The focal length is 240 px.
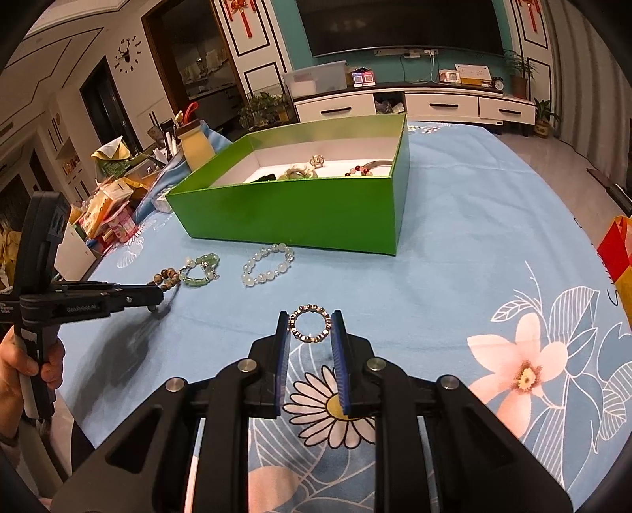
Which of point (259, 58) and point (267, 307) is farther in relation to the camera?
point (259, 58)

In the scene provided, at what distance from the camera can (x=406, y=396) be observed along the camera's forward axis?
60mm

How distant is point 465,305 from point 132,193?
652 mm

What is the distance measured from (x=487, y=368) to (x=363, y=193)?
0.482ft

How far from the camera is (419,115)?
147.1 centimetres

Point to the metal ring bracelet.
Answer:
(310, 324)

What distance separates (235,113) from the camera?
3.232m

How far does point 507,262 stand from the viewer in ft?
0.522

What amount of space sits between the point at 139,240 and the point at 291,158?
12.45 inches

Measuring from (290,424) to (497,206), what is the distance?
28.4 centimetres

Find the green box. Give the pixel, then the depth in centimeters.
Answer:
(300,209), 20.0 centimeters

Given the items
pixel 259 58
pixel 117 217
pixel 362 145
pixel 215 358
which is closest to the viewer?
pixel 215 358

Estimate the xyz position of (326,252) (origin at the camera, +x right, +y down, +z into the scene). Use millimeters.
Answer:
(13, -4, 223)

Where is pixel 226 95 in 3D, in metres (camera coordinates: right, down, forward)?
(-1.326, -2.490, 2.982)

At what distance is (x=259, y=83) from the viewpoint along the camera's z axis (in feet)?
5.685

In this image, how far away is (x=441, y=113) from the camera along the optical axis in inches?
55.33

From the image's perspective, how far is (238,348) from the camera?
17.1 centimetres

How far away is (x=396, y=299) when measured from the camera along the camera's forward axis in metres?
0.169

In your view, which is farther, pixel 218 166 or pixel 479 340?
pixel 218 166
